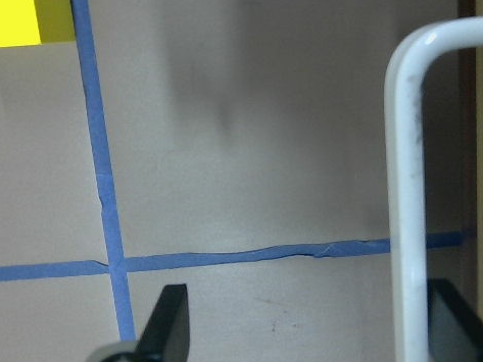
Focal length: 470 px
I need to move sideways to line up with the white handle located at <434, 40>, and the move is 1.4 inches to the right.
